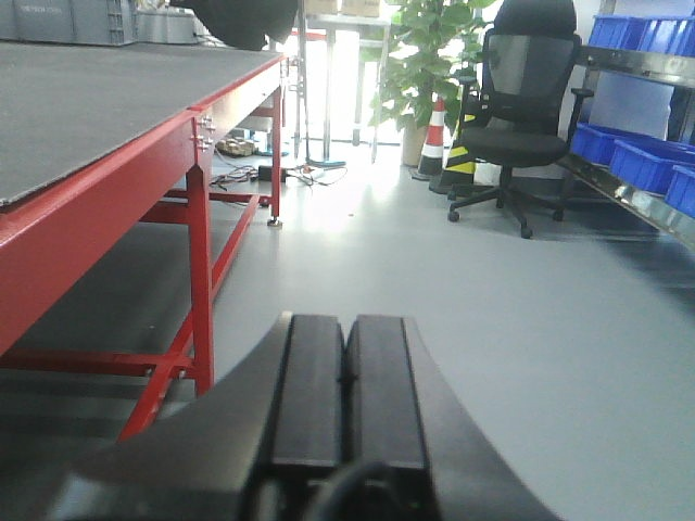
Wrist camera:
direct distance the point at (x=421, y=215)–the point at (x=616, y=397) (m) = 1.49
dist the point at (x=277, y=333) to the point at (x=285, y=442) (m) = 0.03
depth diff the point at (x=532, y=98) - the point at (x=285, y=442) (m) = 2.80
